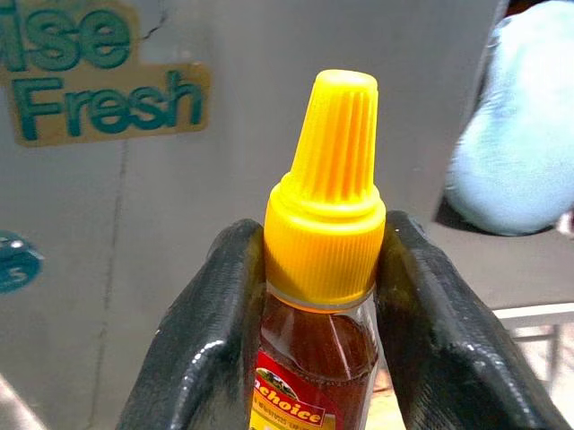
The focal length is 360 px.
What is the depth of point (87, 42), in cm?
18.3
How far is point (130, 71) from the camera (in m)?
0.20
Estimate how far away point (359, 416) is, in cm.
9.9
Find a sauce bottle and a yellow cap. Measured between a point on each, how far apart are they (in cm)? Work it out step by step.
Sauce bottle: pixel (317, 356), depth ~ 8.8 cm
Yellow cap: pixel (326, 206), depth ~ 7.3 cm
Gap in the image plane ~ 3.6 cm
Depth gap = 8.8 - 7.3 = 1.5 cm
Straight-line distance = sqrt(gap in the image plane**2 + depth gap**2) = sqrt(3.6**2 + 1.5**2) = 3.9 cm
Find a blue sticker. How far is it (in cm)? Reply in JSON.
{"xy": [21, 260], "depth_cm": 24.5}
